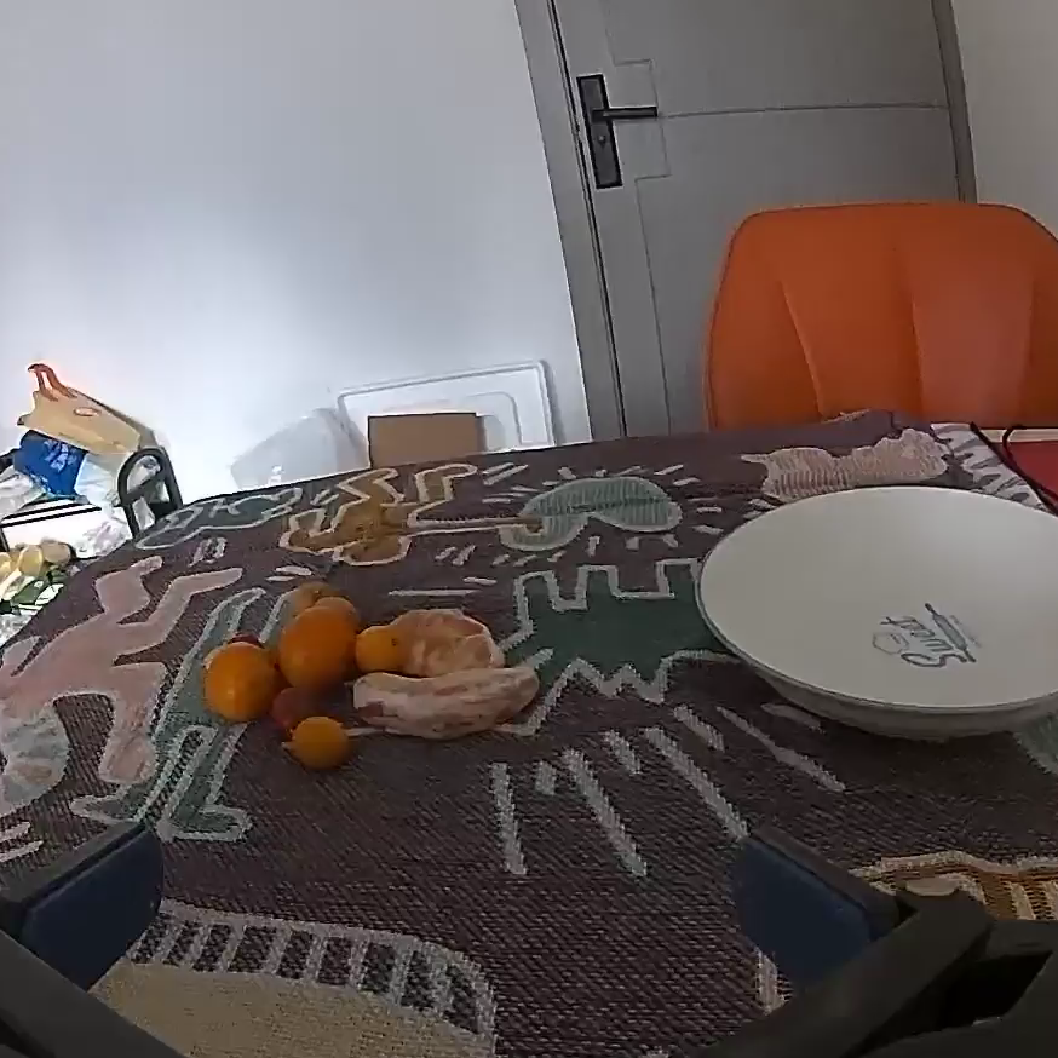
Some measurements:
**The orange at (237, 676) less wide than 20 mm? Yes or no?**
no

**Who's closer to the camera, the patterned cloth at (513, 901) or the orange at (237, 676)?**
the patterned cloth

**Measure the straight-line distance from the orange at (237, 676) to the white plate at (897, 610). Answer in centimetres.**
32.8 cm

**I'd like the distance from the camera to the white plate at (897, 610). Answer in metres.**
0.407 m

